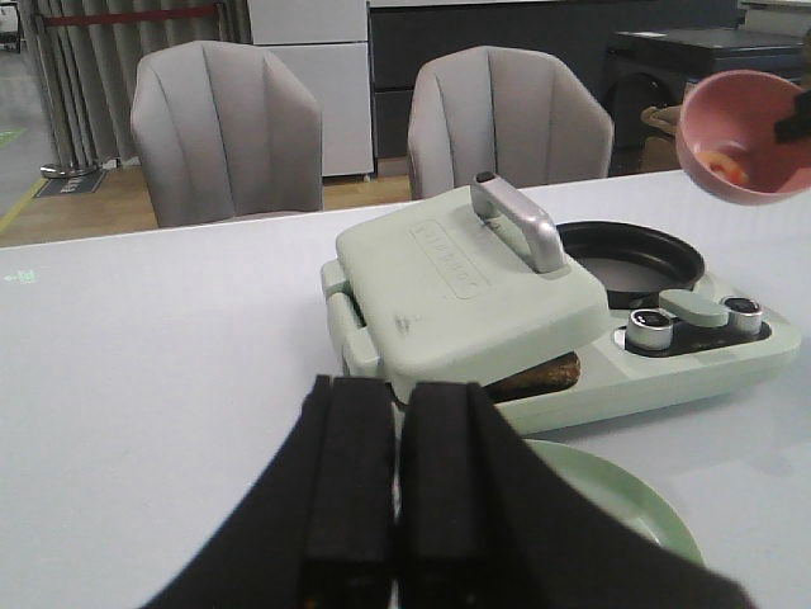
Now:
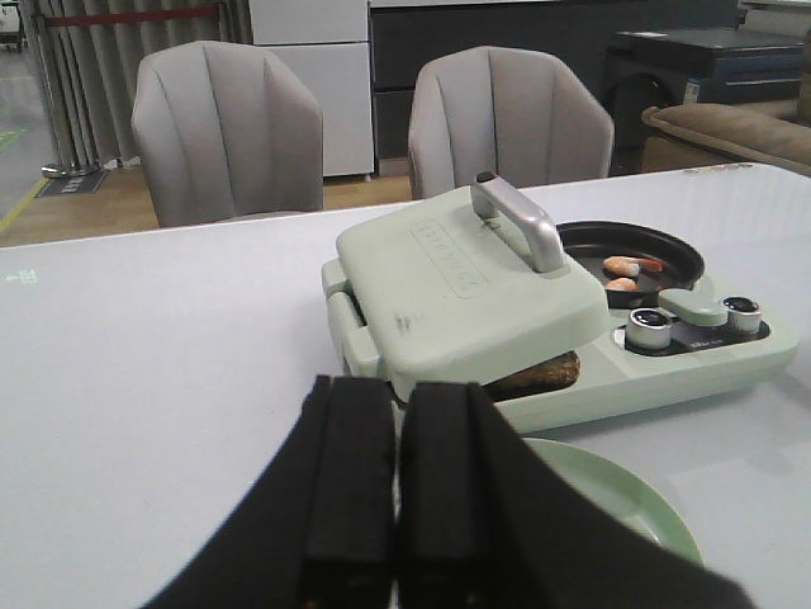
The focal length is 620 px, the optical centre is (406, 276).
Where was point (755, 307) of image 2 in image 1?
[756, 308]
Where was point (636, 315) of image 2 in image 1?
[637, 315]
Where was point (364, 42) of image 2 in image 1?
[363, 42]
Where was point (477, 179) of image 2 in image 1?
[476, 179]
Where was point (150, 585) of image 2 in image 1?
[148, 587]
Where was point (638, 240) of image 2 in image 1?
[637, 240]
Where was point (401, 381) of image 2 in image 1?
[400, 382]
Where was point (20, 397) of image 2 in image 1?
[19, 398]
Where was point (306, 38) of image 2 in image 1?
[305, 38]
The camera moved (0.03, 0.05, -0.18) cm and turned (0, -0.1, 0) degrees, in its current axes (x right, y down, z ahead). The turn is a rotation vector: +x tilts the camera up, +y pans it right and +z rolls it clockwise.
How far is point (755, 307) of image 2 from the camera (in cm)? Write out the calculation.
Same point in image 1: (756, 308)
Lens distortion: small
With the camera's turn undone = (756, 308) rotated by (0, 0.1, 0) degrees = (757, 308)
Parallax in x = 757 − 755 = 2 px, too small to triangulate
Depth by eye ≈ 51.1 cm
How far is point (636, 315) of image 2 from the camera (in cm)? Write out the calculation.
Same point in image 1: (637, 315)
Lens distortion: small
With the camera's turn undone = (637, 315) rotated by (0, 0.1, 0) degrees = (638, 315)
Parallax in x = 638 − 636 = 2 px, too small to triangulate
Depth by eye ≈ 50.1 cm
